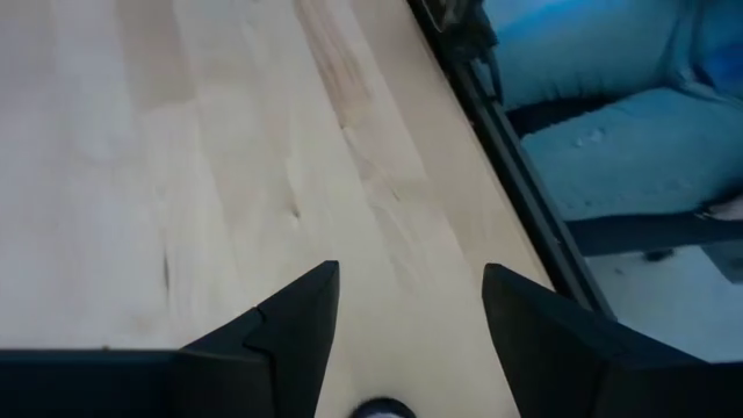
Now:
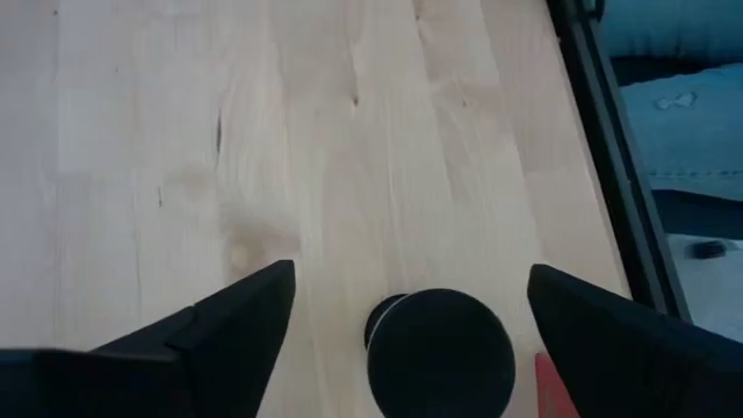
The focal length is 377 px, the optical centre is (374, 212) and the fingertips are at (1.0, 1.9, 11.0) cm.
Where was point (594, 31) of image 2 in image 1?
[499, 112]
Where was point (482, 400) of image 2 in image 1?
out of view
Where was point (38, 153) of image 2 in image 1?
out of view
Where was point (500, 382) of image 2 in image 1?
out of view
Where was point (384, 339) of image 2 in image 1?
out of view
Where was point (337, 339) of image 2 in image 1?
out of view
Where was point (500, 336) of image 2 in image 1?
out of view
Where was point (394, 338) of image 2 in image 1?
out of view
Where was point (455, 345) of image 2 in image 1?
out of view
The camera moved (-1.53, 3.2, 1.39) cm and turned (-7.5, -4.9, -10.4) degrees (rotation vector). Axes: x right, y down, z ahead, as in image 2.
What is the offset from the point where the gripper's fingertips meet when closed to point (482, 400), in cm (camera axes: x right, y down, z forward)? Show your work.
Same point in image 1: out of view, so can't triangulate
Estimated depth ≈ 11.7 cm
Right of the camera = (x - centre x) × depth / focal length = (482 - 374) × 11.7 / 377 = 3.4 cm
Down from the camera = (y - centre y) × depth / focal length = (400 - 212) × 11.7 / 377 = 5.8 cm
From the fingertips = (right, down, depth) - fingertips = (3.4, 5.8, 11.7) - (1.0, 1.9, 11.0) = (2.4, 3.9, 0.7) cm
If I closed now, would that point be between the fingertips? no
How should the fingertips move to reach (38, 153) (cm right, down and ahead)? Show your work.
Same point in image 1: out of view, so can't triangulate
Estimated depth ≈ 22.9 cm
Right of the camera ≈ -20.7 cm
Down from the camera ≈ -3.6 cm
From the fingertips = (right, down, depth) - fingertips = (-20.7, -3.6, 22.9) - (1.0, 1.9, 11.0) = (-21.7, -5.5, 11.9) cm
If I closed now, would that point be between the fingertips? no
